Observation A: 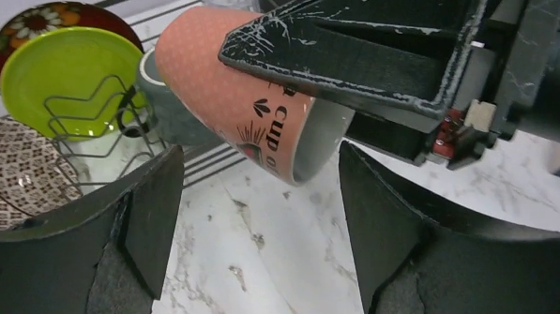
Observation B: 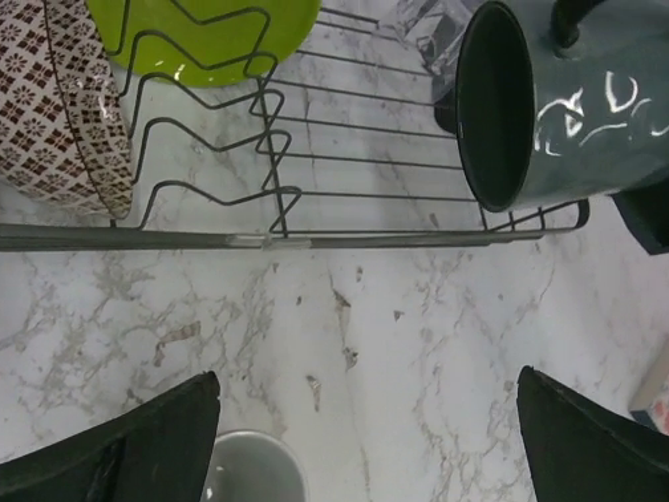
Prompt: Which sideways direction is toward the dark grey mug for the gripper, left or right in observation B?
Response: Right

